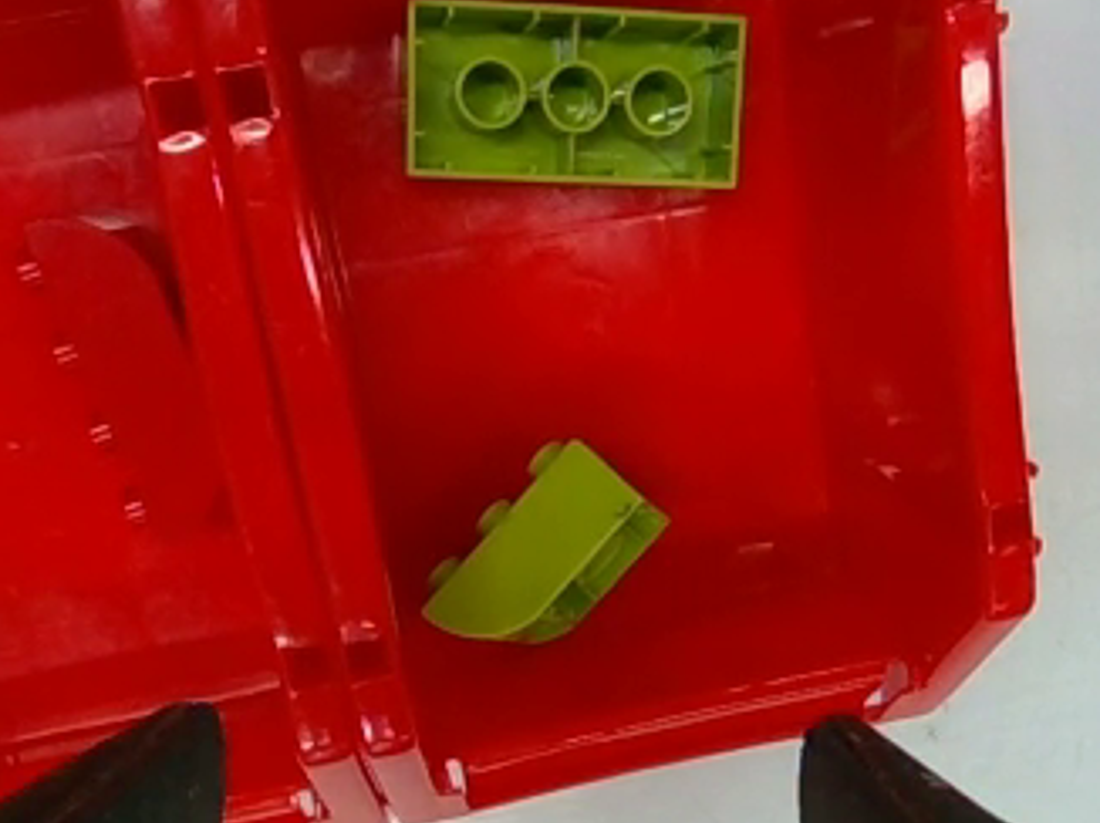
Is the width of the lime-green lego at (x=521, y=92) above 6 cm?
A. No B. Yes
A
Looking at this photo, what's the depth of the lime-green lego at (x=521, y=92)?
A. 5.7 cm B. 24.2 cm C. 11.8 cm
B
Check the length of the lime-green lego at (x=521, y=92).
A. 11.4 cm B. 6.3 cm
B
